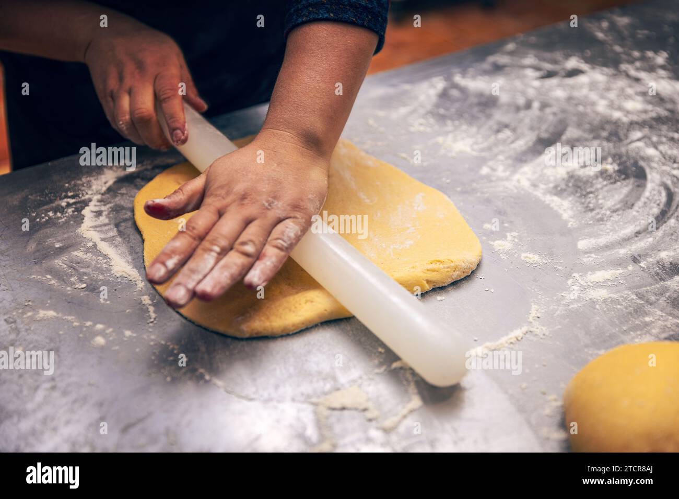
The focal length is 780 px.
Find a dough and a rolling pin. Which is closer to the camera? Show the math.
Dough: at (389, 243), depth ~ 80.8 cm
Rolling pin: at (355, 282), depth ~ 70.6 cm
Comparison: 70.6 < 80.8
Closer to the camera: rolling pin
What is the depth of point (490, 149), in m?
0.990
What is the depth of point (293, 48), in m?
0.823
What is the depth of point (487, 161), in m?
0.967
